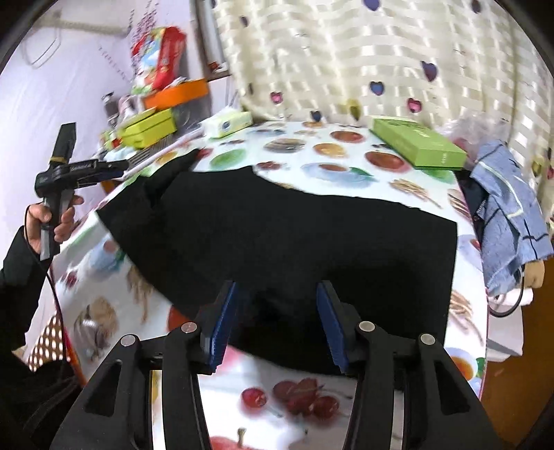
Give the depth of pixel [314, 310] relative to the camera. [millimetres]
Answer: ~157 mm
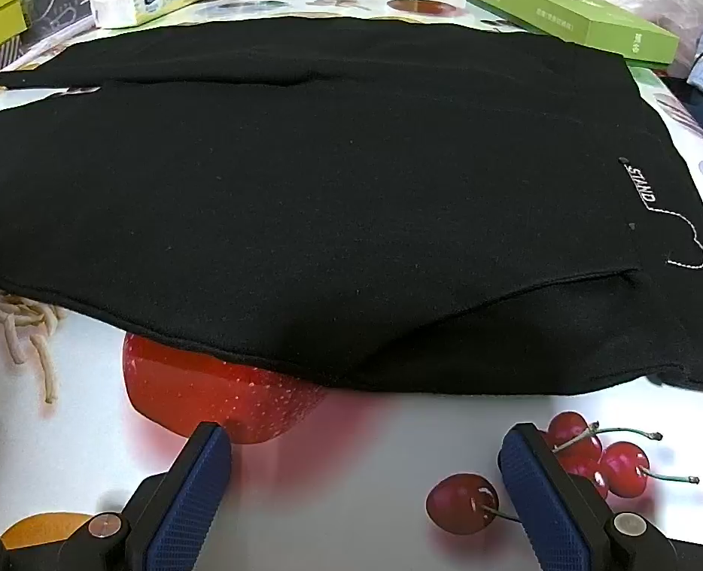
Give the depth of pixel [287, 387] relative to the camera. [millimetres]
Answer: ~136 mm
